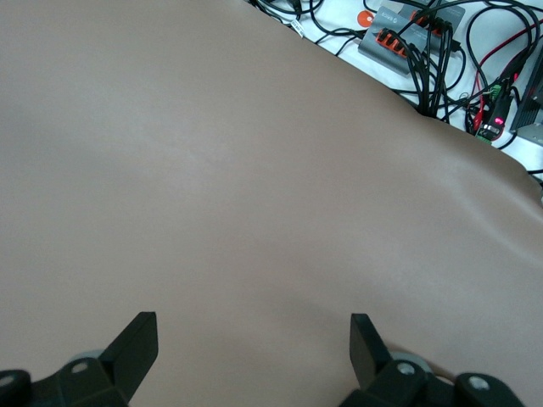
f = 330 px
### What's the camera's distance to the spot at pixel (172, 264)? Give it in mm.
526 millimeters.

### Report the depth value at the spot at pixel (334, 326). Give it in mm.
The spot at pixel (334, 326) sits about 538 millimeters away.

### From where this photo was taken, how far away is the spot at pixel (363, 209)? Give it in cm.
Somewhere near 53.9 centimeters.

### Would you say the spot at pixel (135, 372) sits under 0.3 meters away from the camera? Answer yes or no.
yes

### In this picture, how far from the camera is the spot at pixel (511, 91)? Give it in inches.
21.4 inches, roughly.

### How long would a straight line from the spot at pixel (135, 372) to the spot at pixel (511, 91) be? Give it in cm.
Estimated: 66.3 centimeters.

